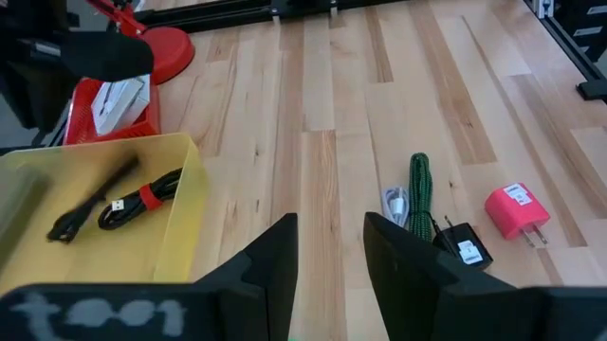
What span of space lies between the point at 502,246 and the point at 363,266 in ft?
0.43

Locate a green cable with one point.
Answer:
(418, 181)

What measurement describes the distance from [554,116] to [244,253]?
0.43 meters

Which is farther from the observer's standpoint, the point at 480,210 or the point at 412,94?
the point at 412,94

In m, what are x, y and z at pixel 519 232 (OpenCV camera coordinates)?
(0.198, 0.055, 0.282)

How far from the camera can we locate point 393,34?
50.4 cm

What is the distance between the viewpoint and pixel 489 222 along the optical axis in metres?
0.30

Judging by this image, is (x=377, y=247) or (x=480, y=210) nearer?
(x=377, y=247)

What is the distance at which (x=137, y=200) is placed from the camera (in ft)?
1.15

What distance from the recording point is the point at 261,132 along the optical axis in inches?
16.67

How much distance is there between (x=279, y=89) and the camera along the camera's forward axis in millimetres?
469

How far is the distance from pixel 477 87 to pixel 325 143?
0.22 m

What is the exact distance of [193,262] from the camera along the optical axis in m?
0.33

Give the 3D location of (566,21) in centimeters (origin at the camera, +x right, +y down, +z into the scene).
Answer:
(49.9, -29.1, 58.1)

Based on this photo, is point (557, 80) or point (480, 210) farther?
point (557, 80)

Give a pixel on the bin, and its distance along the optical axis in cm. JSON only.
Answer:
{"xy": [185, 227], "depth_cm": 31.6}

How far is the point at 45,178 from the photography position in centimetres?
40.4

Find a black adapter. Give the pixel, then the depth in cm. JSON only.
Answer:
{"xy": [464, 247], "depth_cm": 26.3}

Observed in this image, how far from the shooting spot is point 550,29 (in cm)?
45.2

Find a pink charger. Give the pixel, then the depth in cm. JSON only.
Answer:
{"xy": [517, 209], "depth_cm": 27.3}

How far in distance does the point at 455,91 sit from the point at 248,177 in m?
0.30
